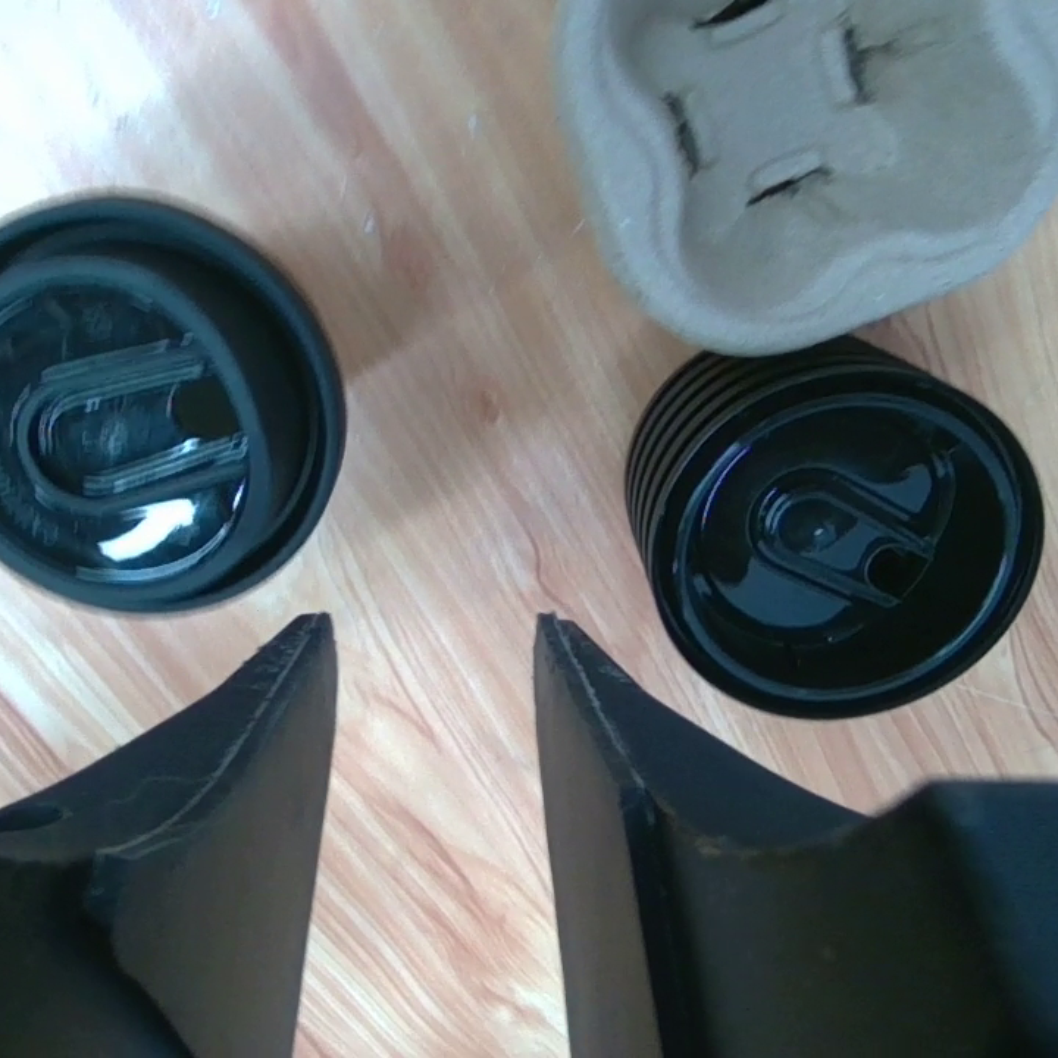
**I'd like the distance from the camera to the black lid at <835, 494>. Tell me briefly.**
23.5 cm.

**Is the black lid at <835, 494> small enough across to fit a 12 cm opening?**
Yes.

